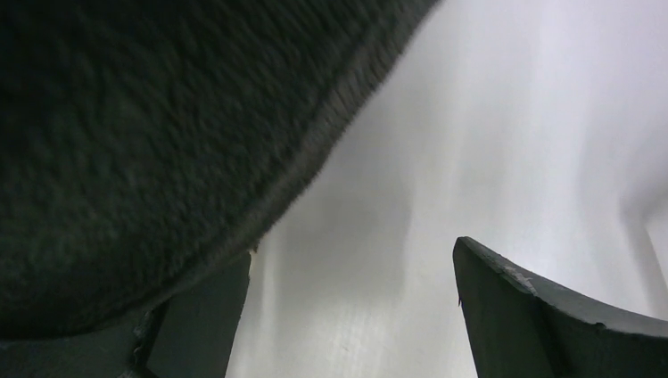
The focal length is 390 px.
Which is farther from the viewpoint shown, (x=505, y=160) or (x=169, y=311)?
(x=505, y=160)

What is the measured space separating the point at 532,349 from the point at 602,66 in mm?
186

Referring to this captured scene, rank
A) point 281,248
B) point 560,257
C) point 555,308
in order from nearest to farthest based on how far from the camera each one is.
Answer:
point 555,308
point 281,248
point 560,257

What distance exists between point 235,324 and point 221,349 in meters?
0.01

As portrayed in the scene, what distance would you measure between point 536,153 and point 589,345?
0.15m

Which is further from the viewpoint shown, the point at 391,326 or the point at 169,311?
the point at 391,326

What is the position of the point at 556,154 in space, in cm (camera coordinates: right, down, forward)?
(11.7, -1.8, 19.6)

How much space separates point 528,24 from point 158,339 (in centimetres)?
20.9

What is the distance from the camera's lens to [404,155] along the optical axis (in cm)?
18.3

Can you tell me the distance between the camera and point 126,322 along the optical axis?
0.248 ft

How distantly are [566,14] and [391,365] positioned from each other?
7.89 inches

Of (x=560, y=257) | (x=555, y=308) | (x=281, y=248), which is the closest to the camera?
(x=555, y=308)

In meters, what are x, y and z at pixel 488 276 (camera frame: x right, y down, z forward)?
(0.044, 0.025, 0.107)

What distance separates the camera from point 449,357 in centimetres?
18.9

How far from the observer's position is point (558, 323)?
0.230 ft

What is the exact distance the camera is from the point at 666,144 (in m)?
0.21

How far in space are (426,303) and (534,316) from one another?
11.1 centimetres

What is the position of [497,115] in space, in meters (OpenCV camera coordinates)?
(0.082, -0.037, 0.190)

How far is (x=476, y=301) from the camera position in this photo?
0.12m

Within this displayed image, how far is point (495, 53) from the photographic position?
18.9cm

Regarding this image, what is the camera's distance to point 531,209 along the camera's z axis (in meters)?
0.19

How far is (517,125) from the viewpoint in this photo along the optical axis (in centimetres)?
19.2

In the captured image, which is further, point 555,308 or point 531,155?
point 531,155
